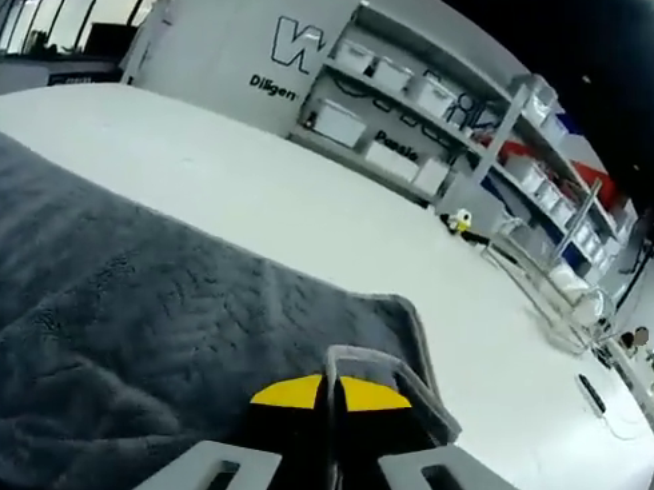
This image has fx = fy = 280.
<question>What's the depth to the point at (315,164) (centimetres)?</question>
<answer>~78.6 cm</answer>
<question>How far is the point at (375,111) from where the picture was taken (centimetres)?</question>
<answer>~237.6 cm</answer>
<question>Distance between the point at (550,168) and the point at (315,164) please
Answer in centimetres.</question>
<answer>~330.6 cm</answer>
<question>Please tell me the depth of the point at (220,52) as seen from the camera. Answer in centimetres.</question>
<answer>~200.6 cm</answer>
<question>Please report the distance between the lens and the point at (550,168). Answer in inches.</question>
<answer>~99.4 in</answer>
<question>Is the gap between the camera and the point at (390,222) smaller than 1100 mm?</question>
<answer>yes</answer>
